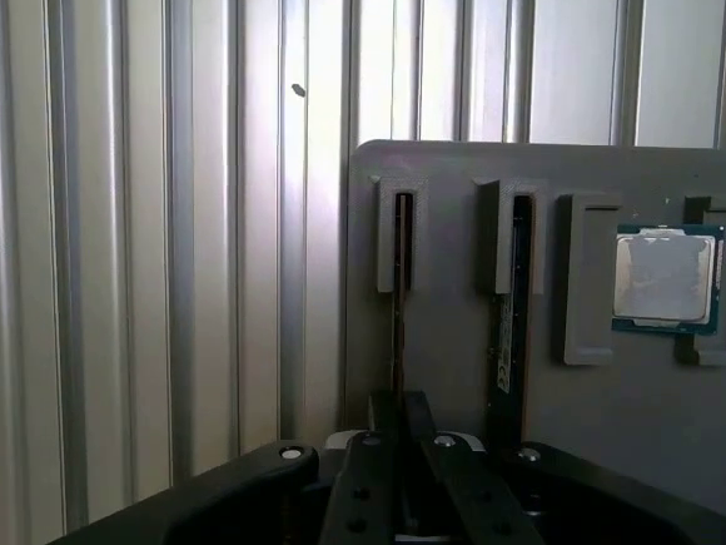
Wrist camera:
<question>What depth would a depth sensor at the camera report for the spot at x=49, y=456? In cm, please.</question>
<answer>roughly 18 cm</answer>
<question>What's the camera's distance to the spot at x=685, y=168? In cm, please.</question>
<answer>roughly 17 cm</answer>
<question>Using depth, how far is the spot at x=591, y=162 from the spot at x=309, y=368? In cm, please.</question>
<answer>roughly 12 cm</answer>
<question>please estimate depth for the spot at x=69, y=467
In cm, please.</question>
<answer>roughly 18 cm</answer>
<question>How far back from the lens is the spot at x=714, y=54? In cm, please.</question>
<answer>roughly 18 cm</answer>
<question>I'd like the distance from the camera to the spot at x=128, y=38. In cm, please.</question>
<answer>roughly 17 cm</answer>
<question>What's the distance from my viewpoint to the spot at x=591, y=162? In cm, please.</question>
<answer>roughly 17 cm</answer>
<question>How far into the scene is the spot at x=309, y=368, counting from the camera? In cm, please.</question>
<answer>roughly 18 cm</answer>
